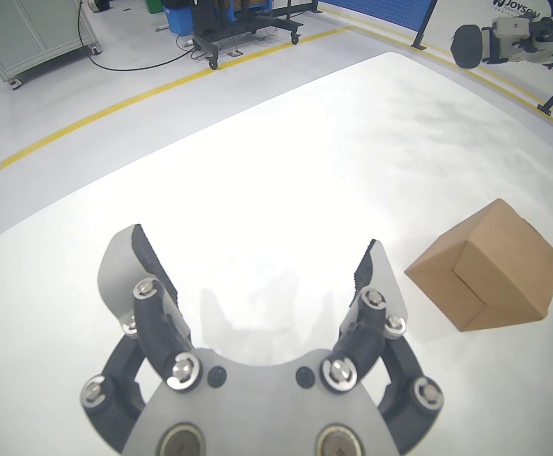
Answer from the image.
The Euclidean distance from the carton near (479, 267) to the point at (360, 44) measures 2949 millimetres.
A straight line from the point at (281, 315) to the point at (79, 84) would be 2584 millimetres long.
From the lens, the point at (281, 315) is about 199 millimetres away.
The carton near (479, 267) sits 159 millimetres from the camera.
Relative to the camera, the point at (153, 111) sits at a depth of 1427 millimetres.
